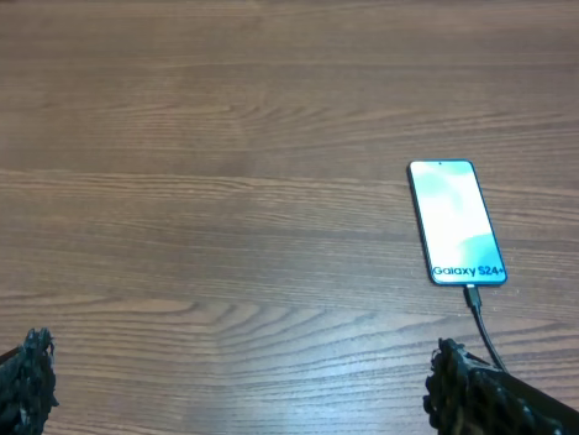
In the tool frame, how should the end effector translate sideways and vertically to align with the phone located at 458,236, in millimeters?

Move the gripper 229 mm right and 131 mm down.

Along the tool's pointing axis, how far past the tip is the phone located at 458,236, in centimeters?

I'd say 31.1 cm.

